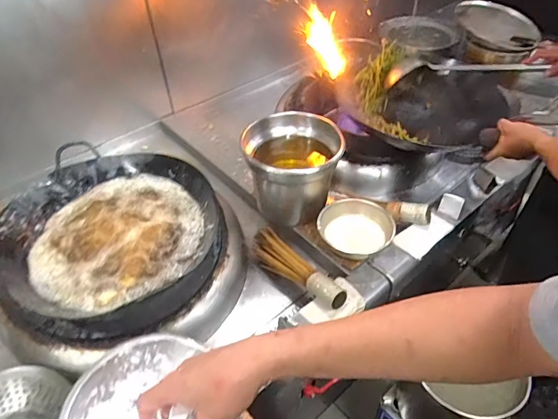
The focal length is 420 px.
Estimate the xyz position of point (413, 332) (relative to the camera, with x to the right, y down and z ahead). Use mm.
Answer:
(124, 114, 385)

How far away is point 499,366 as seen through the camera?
387 millimetres

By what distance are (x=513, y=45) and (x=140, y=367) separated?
1.421 m

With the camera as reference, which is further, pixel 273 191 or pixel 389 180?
pixel 389 180

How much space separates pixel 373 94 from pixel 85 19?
0.796 m

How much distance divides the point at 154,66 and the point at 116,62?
0.130 metres

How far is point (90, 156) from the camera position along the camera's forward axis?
1001 mm

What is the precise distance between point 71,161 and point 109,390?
669 millimetres

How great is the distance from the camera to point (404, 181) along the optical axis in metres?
1.172

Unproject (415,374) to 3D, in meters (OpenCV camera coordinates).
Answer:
(0.132, 0.159, 0.401)

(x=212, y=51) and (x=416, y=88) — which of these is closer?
(x=416, y=88)

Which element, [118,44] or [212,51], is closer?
[118,44]

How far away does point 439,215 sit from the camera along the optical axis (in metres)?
1.031

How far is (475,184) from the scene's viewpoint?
3.596ft

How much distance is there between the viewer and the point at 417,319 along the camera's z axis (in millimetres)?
389

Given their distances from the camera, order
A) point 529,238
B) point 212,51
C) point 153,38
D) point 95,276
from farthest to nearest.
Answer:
point 529,238 → point 212,51 → point 153,38 → point 95,276

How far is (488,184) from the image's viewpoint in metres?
1.080

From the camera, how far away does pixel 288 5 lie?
101.0 centimetres

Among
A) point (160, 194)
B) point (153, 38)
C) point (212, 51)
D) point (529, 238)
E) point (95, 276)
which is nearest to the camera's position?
point (95, 276)

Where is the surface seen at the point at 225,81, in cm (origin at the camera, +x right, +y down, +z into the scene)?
(-20.2, -48.7, 158.4)

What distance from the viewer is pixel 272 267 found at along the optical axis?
0.936m

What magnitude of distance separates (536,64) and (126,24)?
108.2 centimetres

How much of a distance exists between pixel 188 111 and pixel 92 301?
0.905 meters
